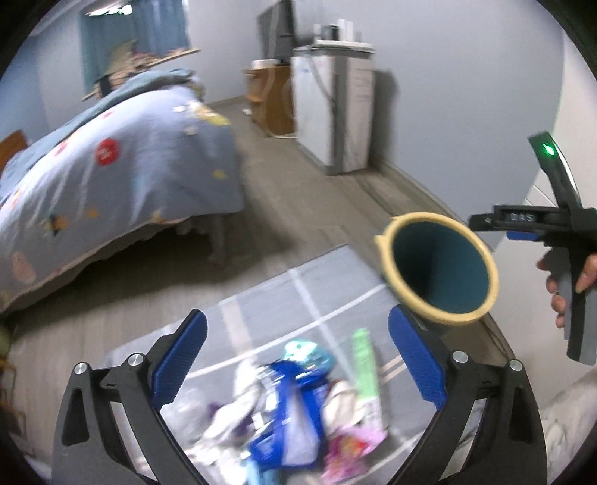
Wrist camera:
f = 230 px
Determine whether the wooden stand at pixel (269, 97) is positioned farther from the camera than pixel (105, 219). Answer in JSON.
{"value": true}
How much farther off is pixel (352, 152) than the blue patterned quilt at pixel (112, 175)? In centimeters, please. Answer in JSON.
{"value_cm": 56.4}
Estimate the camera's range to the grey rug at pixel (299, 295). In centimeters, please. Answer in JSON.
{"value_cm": 37.4}
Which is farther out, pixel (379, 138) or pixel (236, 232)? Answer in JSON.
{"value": "pixel (379, 138)"}
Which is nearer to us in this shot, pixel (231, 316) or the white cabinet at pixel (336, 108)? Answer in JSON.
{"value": "pixel (231, 316)"}
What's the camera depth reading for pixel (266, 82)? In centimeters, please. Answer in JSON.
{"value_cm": 116.5}
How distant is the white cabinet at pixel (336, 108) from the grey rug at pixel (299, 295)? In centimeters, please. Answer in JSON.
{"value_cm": 79.6}
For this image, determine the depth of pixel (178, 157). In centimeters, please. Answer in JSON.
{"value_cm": 47.9}
